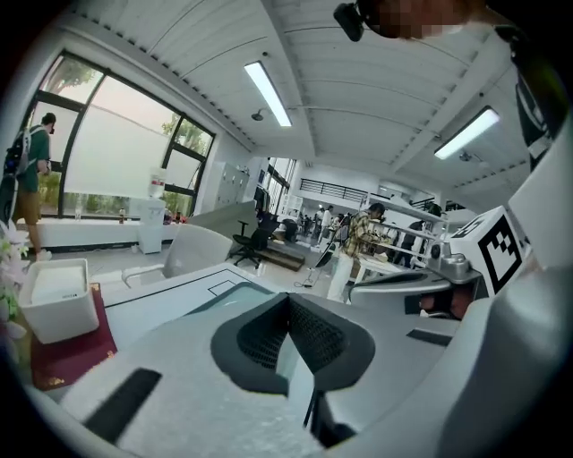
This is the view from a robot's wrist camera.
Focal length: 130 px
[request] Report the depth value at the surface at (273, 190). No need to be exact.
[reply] About 4.9 m.
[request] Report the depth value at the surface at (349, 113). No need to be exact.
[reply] About 1.7 m.
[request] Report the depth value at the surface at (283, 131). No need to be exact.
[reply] About 2.7 m.
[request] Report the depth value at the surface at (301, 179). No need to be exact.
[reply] About 5.1 m.
